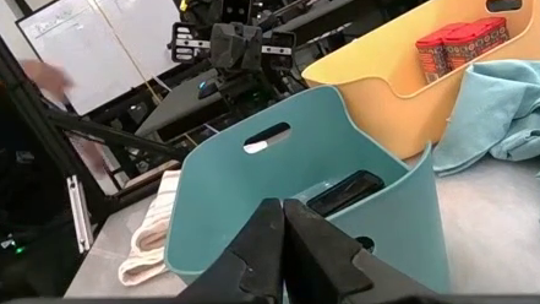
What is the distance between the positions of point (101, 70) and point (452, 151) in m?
2.948

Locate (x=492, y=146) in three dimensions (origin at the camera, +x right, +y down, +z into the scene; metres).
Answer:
(0.217, -0.006, 0.398)

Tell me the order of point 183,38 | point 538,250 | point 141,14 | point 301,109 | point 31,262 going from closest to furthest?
point 538,250
point 301,109
point 183,38
point 31,262
point 141,14

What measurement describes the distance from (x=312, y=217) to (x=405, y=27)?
1.882 feet

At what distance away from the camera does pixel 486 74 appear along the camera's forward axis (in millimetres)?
427

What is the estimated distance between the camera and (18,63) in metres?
0.678

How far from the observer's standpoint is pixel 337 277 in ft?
0.213

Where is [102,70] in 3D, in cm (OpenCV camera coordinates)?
(-126.6, -61.5, 290.0)

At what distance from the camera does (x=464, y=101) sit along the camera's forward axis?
0.413m

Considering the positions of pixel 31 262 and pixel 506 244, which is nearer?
pixel 506 244

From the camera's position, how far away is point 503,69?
0.423 metres

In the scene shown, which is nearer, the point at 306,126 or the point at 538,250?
the point at 538,250

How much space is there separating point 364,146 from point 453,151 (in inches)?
3.46

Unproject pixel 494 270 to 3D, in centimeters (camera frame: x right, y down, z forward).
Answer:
(16.2, 8.5, 29.6)

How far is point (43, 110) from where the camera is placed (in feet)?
2.297

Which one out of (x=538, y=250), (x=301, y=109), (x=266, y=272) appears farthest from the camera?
(x=301, y=109)

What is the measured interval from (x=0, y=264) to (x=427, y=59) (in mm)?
888

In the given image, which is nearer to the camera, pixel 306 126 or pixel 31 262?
pixel 306 126

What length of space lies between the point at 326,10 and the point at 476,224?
745mm

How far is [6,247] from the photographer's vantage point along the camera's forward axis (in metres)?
0.808

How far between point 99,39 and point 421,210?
3039 mm

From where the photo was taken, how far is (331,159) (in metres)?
0.449

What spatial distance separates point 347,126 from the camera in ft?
1.440
